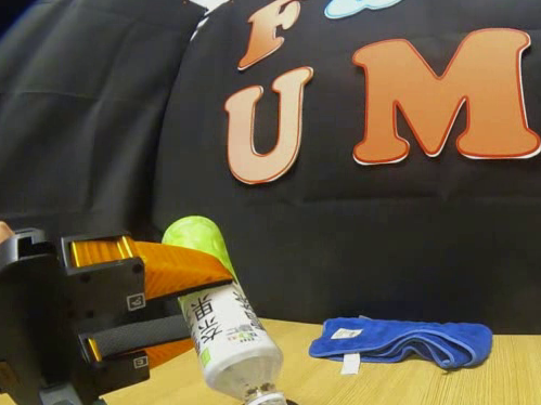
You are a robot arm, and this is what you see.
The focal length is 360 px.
Prompt: farther from camera: the spot at pixel x=325, y=197 than the spot at pixel x=486, y=347?
A. Yes B. No
Response: A

Prompt: What's the depth of the spot at pixel x=324, y=358 in this frame?
A. 58 centimeters B. 108 centimeters
Response: A

Prompt: Find which of the spot at pixel x=299, y=367 and the spot at pixel x=204, y=104 lies farther from the camera.
A. the spot at pixel x=204, y=104 B. the spot at pixel x=299, y=367
Response: A

Prompt: Tell which is farther away: the spot at pixel x=258, y=131 or the spot at pixel x=468, y=275.
A. the spot at pixel x=258, y=131 B. the spot at pixel x=468, y=275
Response: A

Prompt: Measure how far the spot at pixel x=486, y=347 and the spot at pixel x=258, y=131 are from each other.
A. 81 centimeters B. 46 centimeters C. 142 centimeters
Response: A

Prompt: Estimate the distance that separates the spot at pixel x=325, y=197 and the spot at pixel x=299, y=367.
A. 19 centimeters B. 91 centimeters C. 42 centimeters
Response: C

